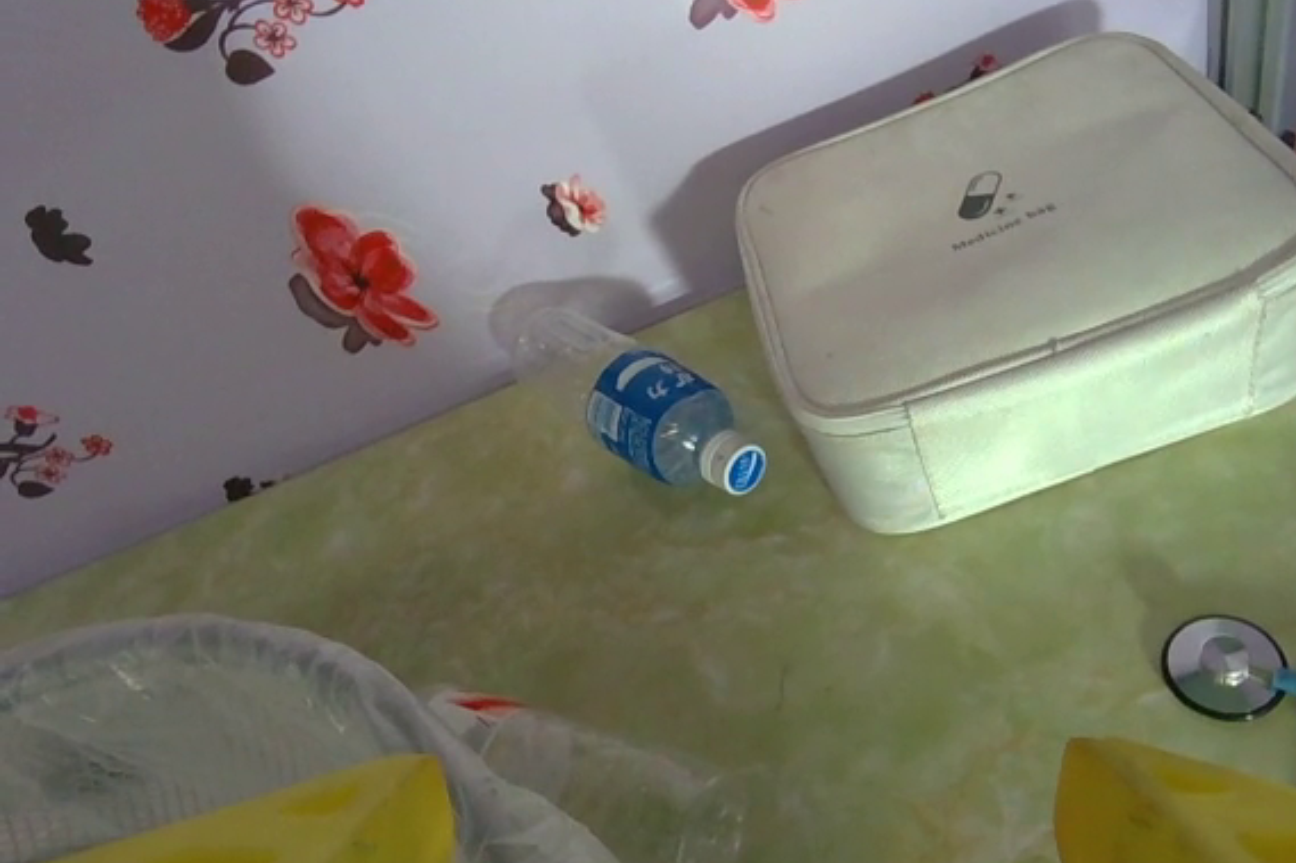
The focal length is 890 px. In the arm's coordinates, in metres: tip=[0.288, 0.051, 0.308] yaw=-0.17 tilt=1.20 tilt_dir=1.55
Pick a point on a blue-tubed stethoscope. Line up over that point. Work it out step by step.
Blue-tubed stethoscope: pixel (1231, 666)
Going straight down, the gripper lands: below the picture
Gap right in the picture ≈ 0.099 m
Gap up in the picture ≈ 0.136 m
Picture right, in the arm's axes = (cos(yaw), sin(yaw)) = (cos(-0.17), sin(-0.17)) = (0.986, -0.169)
Picture up, in the arm's axes = (-sin(yaw), cos(yaw)) = (0.169, 0.986)
Move = gap right * picture right + gap up * picture up = 0.099 * (0.986, -0.169) + 0.136 * (0.169, 0.986) = (0.121, 0.117) m
Target = tip + move = (0.288, 0.051) + (0.121, 0.117) = (0.409, 0.168) m
Distance to move = sqrt(0.121^2 + 0.117^2) = 0.168 m
Lined up before the move (within 0.02 m)? 0.168 >= 0.02, so no
